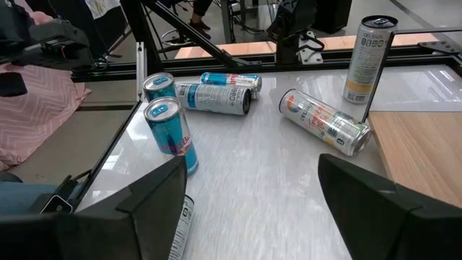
The slim silver-and-blue canned beverage seen at (x=159, y=82): still ahead of the fingertips after they advance 50 cm in the direction they face? Reply YES or NO. NO
Please report the distance between the fingertips and the blue-and-silver canned beverage seen at (x=164, y=112). (Unit: cm) Round it. approx. 23 cm
how far forward along the approach axis is the silver can seen at (x=328, y=123) relative to the finger tips
(Unit: cm) Round it. approx. 26 cm
How far do I shift left or right to line up with the slim silver-and-blue canned beverage seen at (x=159, y=82), in cm? Round it. left: 12 cm
Which way should the end effector shift to line up with the silver can seen at (x=328, y=123), left or right? right
